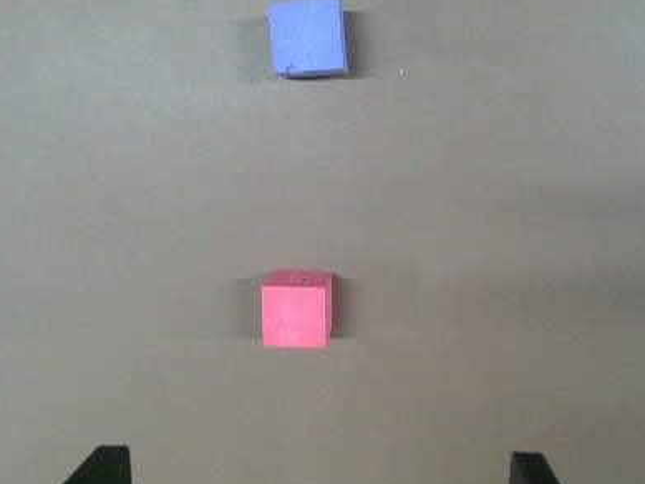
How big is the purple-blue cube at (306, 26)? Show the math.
Physical size: about 6.3 cm
Edges: (304, 0), (311, 76)
Size in the image = sqrt((311 - 304)^2 + (76 - 0)^2) = 76 px
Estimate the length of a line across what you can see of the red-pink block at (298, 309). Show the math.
Physical size: about 6.4 cm
Edges: (262, 309), (330, 309)
Size in the image = 330 - 262 = 68 px
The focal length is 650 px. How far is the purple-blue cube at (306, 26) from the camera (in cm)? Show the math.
Distance from the camera = focal length * physical size / size in the image = 650 * 6.3 / 76 = 53.9 cm
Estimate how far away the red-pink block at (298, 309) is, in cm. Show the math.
Distance from the camera = focal length * physical size / size in the image = 650 * 6.4 / 68 = 61.2 cm
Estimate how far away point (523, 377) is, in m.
0.659
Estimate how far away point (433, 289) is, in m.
0.646
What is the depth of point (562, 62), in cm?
59.9
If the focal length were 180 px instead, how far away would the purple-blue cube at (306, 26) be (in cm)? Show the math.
Distance from the camera = focal length * physical size / size in the image = 180 * 6.3 / 76 = 14.9 cm
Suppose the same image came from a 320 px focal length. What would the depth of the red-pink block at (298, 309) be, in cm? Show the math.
Distance from the camera = focal length * physical size / size in the image = 320 * 6.4 / 68 = 30.1 cm
